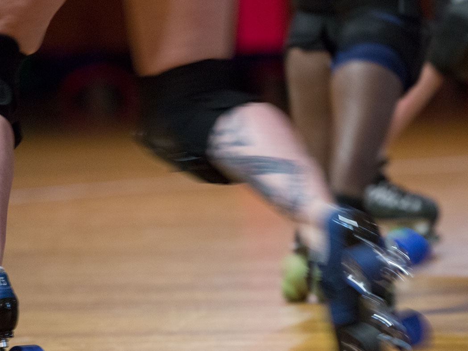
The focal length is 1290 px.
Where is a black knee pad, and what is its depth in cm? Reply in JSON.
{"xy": [188, 113], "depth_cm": 180.7}
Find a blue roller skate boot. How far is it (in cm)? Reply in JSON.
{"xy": [368, 297], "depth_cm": 166.7}
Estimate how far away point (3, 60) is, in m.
1.790
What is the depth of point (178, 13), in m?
1.861
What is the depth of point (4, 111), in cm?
178.3
